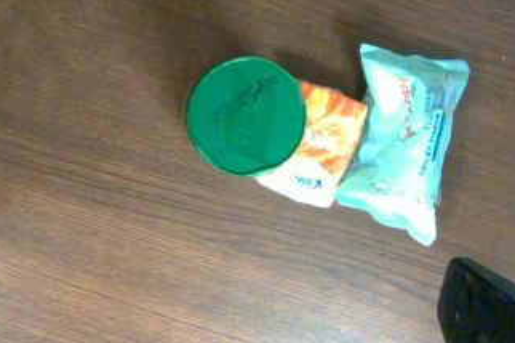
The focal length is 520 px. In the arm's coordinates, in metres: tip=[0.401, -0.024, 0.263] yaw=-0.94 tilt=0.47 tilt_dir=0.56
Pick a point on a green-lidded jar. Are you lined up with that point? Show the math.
Green-lidded jar: pixel (245, 104)
Where the gripper would land: (172, 160)
Error right in the picture ≈ 0.039 m
Error up in the picture ≈ 0.037 m
Picture right, in the arm's axes = (cos(yaw), sin(yaw)) = (cos(-0.94), sin(-0.94)) = (0.590, -0.808)
Picture up, in the arm's axes = (-sin(yaw), cos(yaw)) = (0.808, 0.590)
Move = error right * picture right + error up * picture up = 0.039 * (0.590, -0.808) + 0.037 * (0.808, 0.590) = (0.053, -0.010) m
New position = tip + move = (0.401, -0.024) + (0.053, -0.010) = (0.454, -0.034) m
Distance to move = sqrt(0.053^2 + (-0.010)^2) = 0.054 m
Lined up (within 0.02 m)? 0.054 >= 0.02, so no
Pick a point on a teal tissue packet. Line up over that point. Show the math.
Teal tissue packet: pixel (416, 84)
Where the gripper would land: (172, 160)
Error right in the picture ≈ 0.159 m
Error up in the picture ≈ 0.053 m
Picture right, in the arm's axes = (cos(yaw), sin(yaw)) = (cos(-0.94), sin(-0.94)) = (0.590, -0.808)
Picture up, in the arm's axes = (-sin(yaw), cos(yaw)) = (0.808, 0.590)
Move = error right * picture right + error up * picture up = 0.159 * (0.590, -0.808) + 0.053 * (0.808, 0.590) = (0.137, -0.097) m
New position = tip + move = (0.401, -0.024) + (0.137, -0.097) = (0.538, -0.121) m
Distance to move = sqrt(0.137^2 + (-0.097)^2) = 0.168 m
Lined up already (within 0.02 m)? 0.168 >= 0.02, so no
